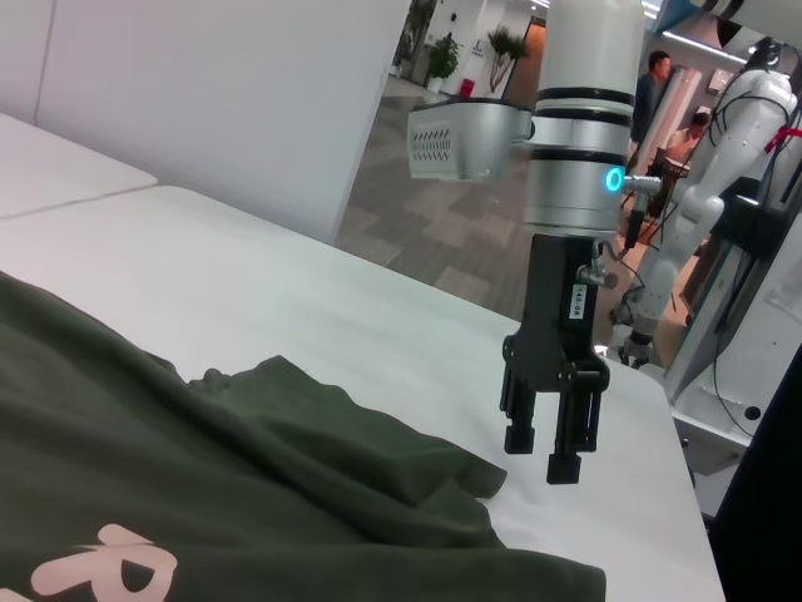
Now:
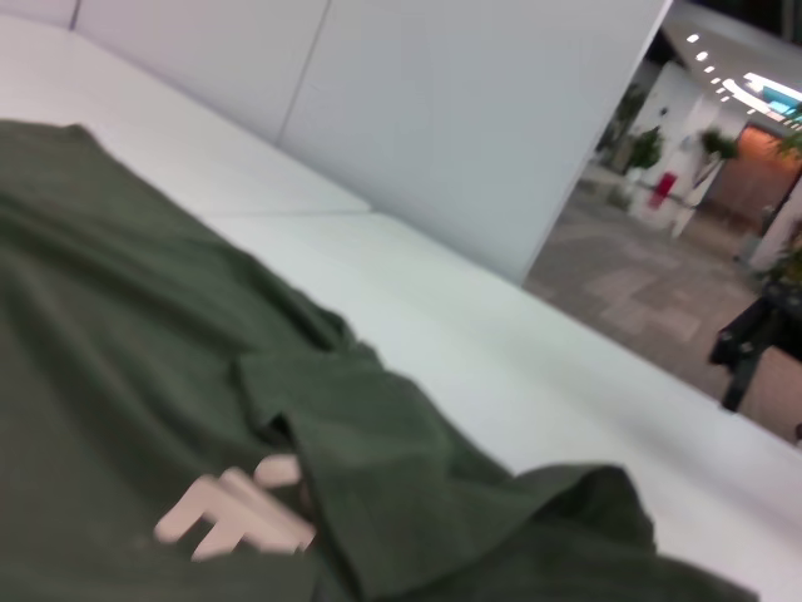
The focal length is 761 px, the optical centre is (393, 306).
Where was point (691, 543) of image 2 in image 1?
[532, 501]
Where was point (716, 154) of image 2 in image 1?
[506, 55]
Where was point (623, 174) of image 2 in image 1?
[424, 86]
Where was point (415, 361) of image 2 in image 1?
[226, 367]
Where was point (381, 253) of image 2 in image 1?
[175, 237]
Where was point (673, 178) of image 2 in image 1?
[471, 84]
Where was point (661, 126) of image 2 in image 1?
[452, 32]
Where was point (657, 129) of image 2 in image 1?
[449, 36]
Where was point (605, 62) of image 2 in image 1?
out of view
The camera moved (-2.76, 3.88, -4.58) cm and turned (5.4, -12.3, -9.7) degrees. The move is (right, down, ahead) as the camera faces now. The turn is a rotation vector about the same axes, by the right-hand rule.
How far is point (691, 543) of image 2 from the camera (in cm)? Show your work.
Same point in image 1: (532, 501)
Lens distortion: small
Without the rotation = (532, 501) rotated by (-5.4, 12.3, 9.7) degrees = (672, 632)
Parallax in y = 632 − 543 = 89 px
Pixels from centre = 632 − 306 = 326 px
Depth = (focal length × move down − pixels from centre × move ahead) ÷ parallax = (761 × 3.88 − 326 × (-4.58)) ÷ 89 = (2952.68 − (-1493.08)) ÷ 89 = 4445.76 ÷ 89 = 50.0 cm
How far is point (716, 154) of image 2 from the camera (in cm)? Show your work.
Same point in image 1: (506, 55)
Lens distortion: small
Without the rotation = (506, 55) rotated by (-5.4, 12.3, 9.7) degrees = (713, 157)
Parallax in x = 713 − 716 = -3 px, too small to triangulate
Estimated depth ≈ 622.4 cm
